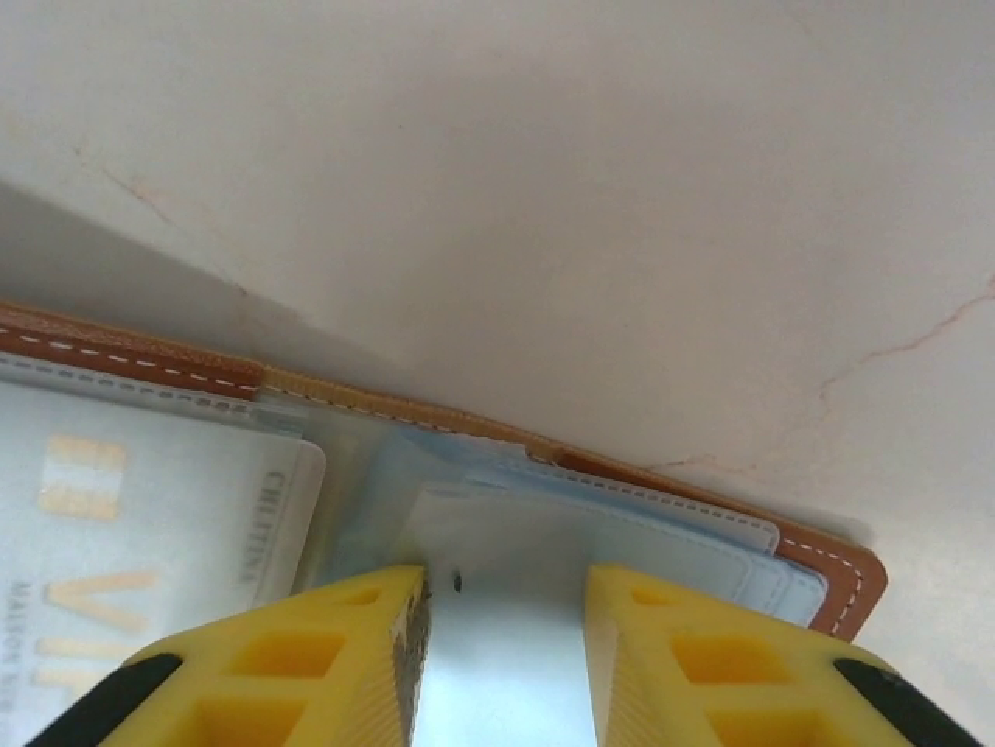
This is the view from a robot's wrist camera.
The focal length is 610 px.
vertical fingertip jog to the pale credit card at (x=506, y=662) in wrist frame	1 centimeter down
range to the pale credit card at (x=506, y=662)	9 centimeters
